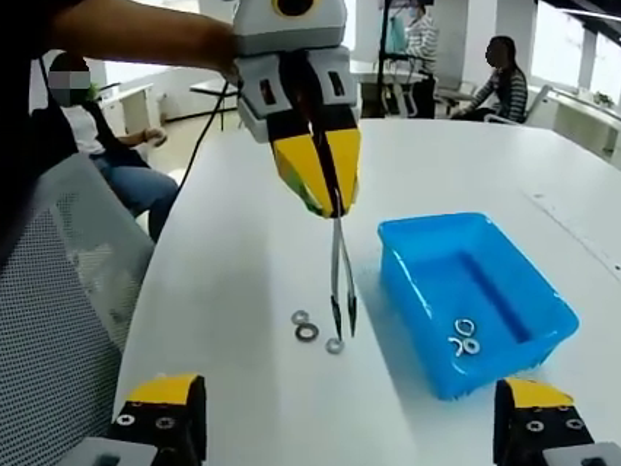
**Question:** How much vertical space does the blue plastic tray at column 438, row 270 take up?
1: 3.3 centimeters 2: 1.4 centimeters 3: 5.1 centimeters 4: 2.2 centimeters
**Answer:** 3

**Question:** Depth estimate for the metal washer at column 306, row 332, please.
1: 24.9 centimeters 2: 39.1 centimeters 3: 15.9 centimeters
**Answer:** 1

